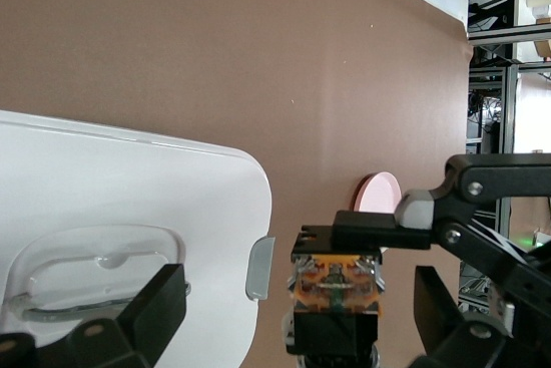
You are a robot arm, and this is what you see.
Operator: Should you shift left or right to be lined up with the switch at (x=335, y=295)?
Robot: Right
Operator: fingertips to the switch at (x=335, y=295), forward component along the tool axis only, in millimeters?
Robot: 17 mm
